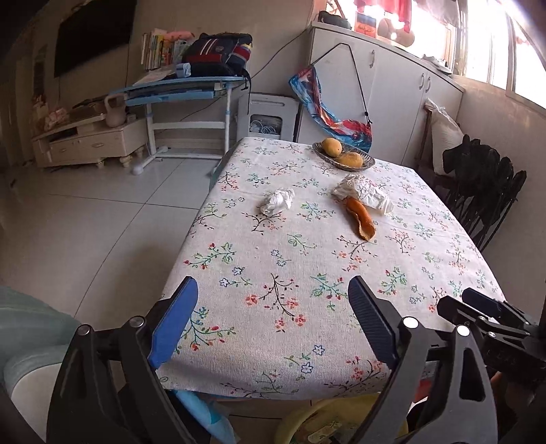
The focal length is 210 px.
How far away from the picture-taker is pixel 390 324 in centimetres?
6.6

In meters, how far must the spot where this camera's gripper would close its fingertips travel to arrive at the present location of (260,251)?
0.093

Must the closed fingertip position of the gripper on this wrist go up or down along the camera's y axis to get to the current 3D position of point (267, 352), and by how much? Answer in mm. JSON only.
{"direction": "down", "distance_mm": 64}

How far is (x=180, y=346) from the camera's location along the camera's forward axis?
129mm

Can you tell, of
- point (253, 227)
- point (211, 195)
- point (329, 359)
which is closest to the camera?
point (329, 359)

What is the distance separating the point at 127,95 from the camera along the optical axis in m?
0.847

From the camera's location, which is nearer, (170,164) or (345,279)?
(345,279)

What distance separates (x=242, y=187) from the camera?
0.319 m

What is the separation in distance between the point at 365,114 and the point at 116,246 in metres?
1.523

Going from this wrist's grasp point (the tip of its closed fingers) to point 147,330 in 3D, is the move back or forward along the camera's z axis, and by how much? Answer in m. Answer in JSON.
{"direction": "back", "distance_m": 0.067}

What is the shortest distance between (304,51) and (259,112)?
57.3 centimetres

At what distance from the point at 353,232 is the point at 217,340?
0.212 meters

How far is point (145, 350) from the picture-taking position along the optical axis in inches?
2.13

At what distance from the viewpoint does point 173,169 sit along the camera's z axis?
49.71 inches

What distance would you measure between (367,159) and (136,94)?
4.100 ft

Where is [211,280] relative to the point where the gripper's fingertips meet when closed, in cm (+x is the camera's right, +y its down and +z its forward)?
(-5.5, 1.9, 5.4)

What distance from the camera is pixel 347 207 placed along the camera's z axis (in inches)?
11.96

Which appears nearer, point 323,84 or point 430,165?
point 323,84

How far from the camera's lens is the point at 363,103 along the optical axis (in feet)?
3.508

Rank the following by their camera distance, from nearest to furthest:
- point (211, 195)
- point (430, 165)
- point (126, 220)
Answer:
point (211, 195)
point (126, 220)
point (430, 165)

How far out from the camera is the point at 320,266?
0.216 m

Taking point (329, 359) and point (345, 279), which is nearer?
point (329, 359)

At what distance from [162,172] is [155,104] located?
593mm

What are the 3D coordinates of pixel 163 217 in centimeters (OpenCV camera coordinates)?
(-51.0, -2.5, 90.4)

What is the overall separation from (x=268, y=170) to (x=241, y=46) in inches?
37.94

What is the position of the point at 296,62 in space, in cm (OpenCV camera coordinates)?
(16.7, -107.7, 111.3)

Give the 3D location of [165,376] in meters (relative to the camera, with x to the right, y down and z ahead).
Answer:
(-0.087, 0.126, 0.121)
